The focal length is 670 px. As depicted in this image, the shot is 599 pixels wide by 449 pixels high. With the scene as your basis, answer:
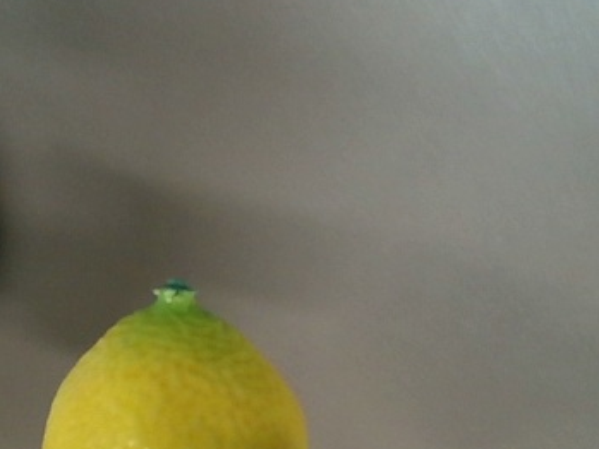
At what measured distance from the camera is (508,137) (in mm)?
248

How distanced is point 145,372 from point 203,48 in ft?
0.482

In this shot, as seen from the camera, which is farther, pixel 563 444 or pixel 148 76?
pixel 563 444

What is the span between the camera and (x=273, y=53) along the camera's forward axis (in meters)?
0.238

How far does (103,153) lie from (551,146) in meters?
0.164

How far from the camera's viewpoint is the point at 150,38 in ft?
0.774

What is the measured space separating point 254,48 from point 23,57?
0.086 meters

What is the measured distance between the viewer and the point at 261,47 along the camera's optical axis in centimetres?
23.7

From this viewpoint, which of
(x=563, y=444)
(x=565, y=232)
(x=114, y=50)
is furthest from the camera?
(x=563, y=444)

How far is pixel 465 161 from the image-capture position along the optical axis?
25.1 centimetres

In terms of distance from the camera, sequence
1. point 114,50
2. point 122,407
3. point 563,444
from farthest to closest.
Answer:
1. point 563,444
2. point 114,50
3. point 122,407

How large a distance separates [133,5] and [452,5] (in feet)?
0.357

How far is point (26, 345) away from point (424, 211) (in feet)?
0.587

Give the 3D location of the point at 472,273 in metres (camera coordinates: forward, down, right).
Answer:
(0.266, 0.019, 0.066)

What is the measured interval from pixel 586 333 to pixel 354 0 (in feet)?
0.517

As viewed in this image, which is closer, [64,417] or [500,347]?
[64,417]

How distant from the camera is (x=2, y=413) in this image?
0.295 m

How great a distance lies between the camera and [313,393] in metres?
0.286

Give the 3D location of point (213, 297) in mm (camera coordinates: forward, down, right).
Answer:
(271, 30, -36)

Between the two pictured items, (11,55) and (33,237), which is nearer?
(11,55)

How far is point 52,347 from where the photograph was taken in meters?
0.281

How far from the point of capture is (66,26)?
0.234 meters

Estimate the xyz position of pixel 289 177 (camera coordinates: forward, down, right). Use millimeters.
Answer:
(253, -18, -5)
